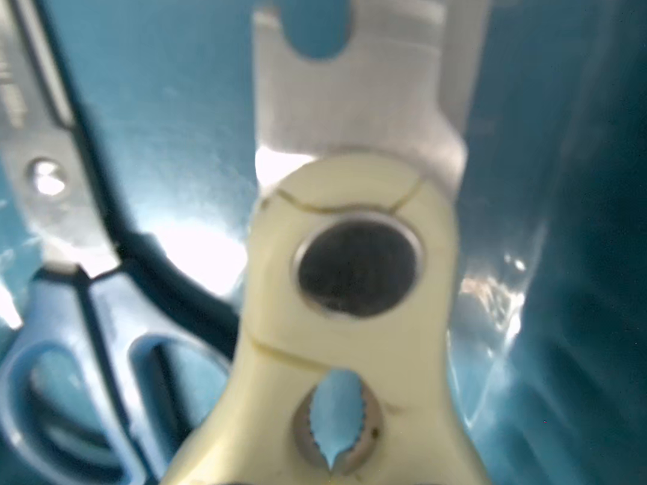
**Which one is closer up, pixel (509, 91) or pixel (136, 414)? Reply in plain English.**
For pixel (509, 91) versus pixel (136, 414), closer to the camera is pixel (509, 91).

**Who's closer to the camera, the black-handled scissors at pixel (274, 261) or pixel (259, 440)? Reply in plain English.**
I'd need a view that shows the black-handled scissors, and this one doesn't.

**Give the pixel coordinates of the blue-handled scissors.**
(72, 396)

